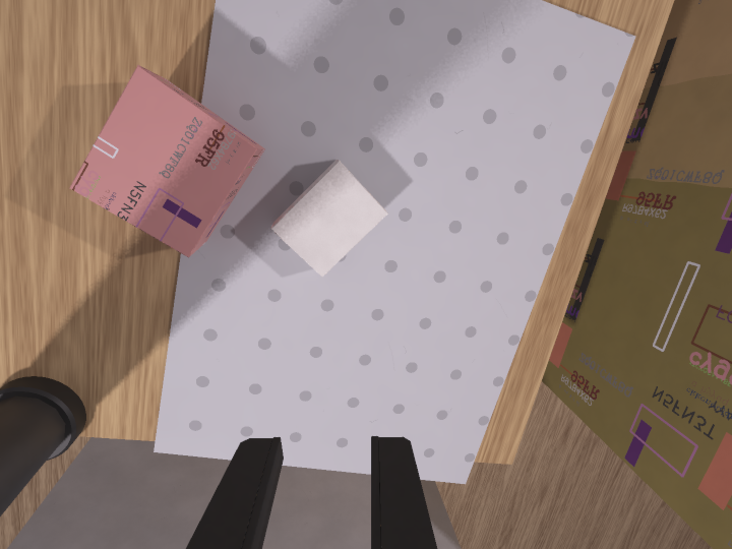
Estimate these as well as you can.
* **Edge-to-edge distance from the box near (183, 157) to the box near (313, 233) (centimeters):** 4.3 centimeters
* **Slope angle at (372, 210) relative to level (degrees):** 0 degrees
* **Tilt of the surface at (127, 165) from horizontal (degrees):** 0 degrees
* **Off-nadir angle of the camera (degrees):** 19 degrees
